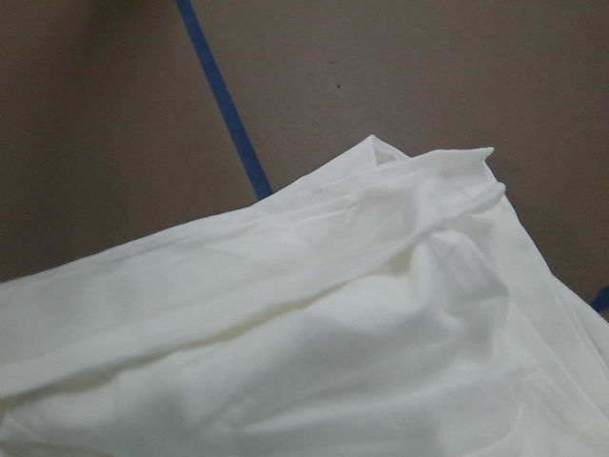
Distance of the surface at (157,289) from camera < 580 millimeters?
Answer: Yes
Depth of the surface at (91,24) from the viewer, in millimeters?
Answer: 332 millimeters or so.
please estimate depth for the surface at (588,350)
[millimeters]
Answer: Its depth is about 212 millimeters.
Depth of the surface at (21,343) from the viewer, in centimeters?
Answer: About 23.2 centimeters from the camera.
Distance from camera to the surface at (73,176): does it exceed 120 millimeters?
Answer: Yes
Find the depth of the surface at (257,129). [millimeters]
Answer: The surface at (257,129) sits about 282 millimeters away.
